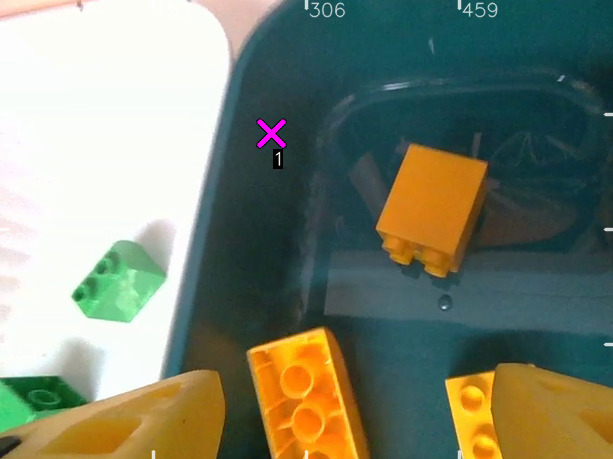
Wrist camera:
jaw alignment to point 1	3 cm left and 3 cm up
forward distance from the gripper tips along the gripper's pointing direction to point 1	12 cm
